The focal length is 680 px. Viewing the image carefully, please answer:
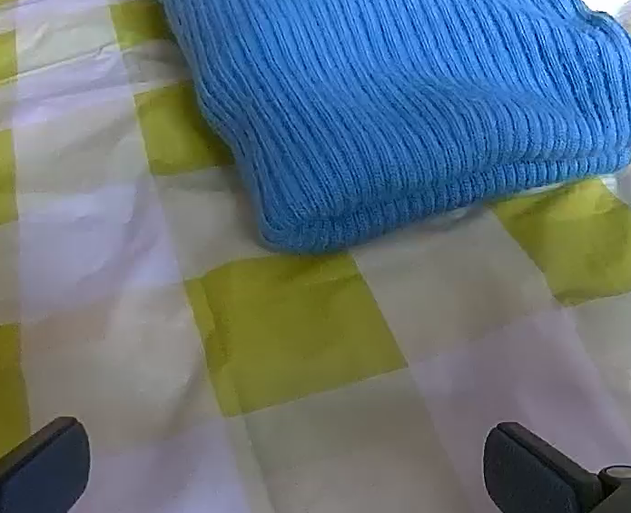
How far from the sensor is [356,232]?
22.3cm

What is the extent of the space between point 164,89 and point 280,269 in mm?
125

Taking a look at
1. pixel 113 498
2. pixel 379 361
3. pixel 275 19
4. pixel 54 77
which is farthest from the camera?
pixel 54 77

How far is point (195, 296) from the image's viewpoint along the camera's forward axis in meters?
0.21

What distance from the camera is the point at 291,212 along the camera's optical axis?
208mm

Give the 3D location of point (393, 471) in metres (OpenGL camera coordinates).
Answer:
(0.021, -0.057, -0.174)

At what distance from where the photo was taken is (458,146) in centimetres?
21.7

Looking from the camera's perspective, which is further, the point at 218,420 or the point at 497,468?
the point at 218,420

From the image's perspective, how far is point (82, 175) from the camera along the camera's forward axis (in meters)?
0.26

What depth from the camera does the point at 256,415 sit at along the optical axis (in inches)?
7.28

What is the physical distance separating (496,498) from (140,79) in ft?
0.82

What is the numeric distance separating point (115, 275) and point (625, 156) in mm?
198

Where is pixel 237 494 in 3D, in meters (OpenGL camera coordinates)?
(-0.020, -0.062, -0.169)

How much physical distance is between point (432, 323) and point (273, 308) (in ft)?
0.16

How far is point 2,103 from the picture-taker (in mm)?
301

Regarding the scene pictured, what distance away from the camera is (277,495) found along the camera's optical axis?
0.17 m

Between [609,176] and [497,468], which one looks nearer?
[497,468]

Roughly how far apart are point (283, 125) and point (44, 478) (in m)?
0.14

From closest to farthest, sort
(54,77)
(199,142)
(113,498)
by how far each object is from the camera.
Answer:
(113,498) → (199,142) → (54,77)

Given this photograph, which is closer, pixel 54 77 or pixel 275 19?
pixel 275 19

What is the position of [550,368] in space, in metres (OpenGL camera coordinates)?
(0.071, -0.033, -0.194)

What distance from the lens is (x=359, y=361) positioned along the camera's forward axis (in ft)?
0.65

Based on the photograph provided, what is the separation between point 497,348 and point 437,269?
0.04 meters
